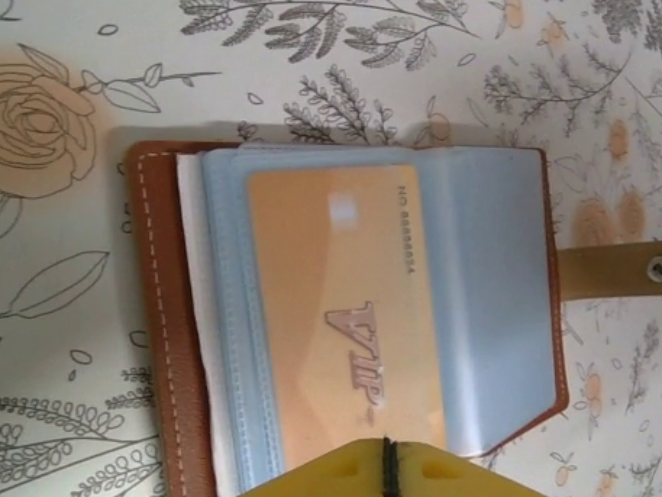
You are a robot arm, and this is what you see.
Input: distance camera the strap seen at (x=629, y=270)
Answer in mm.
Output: 202 millimetres
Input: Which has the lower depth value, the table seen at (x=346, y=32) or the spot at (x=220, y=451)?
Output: the spot at (x=220, y=451)
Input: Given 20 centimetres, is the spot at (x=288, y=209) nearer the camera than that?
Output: yes
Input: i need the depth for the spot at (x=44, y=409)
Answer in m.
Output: 0.115 metres
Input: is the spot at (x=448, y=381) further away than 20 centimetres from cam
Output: no
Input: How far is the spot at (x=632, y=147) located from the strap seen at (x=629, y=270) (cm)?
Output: 9.9 centimetres
